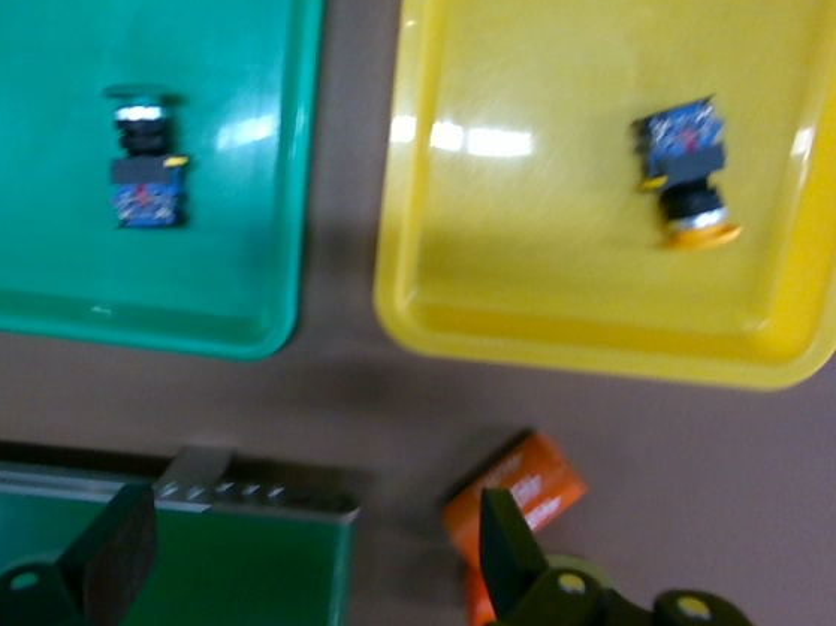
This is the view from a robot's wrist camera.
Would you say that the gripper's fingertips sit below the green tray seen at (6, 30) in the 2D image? yes
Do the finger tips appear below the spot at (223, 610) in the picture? no
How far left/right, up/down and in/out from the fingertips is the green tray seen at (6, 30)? 19.6 centimetres to the left / 19.3 centimetres up / 19.9 centimetres forward
